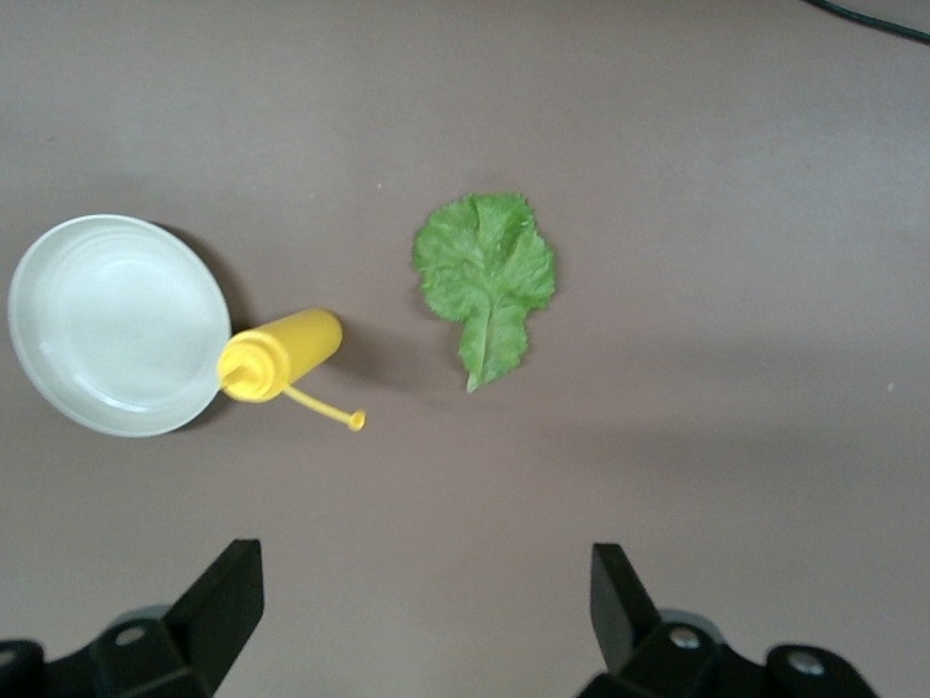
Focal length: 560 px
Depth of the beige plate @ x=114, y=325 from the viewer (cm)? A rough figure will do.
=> 51 centimetres
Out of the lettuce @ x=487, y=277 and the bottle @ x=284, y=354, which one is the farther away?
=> the lettuce
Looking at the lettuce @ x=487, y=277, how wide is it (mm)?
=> 111 millimetres
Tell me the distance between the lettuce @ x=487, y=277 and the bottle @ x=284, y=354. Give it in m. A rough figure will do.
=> 0.18 metres
